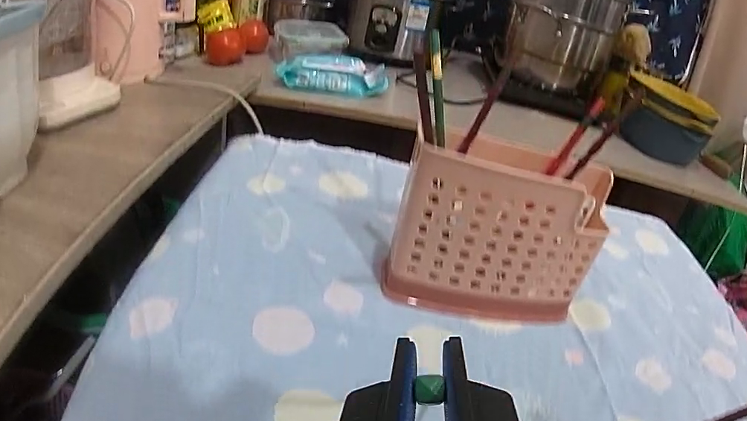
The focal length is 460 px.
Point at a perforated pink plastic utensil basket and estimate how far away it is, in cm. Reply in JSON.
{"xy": [492, 236], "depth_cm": 37.2}
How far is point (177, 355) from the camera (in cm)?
29.4
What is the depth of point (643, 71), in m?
1.04
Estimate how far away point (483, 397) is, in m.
0.09
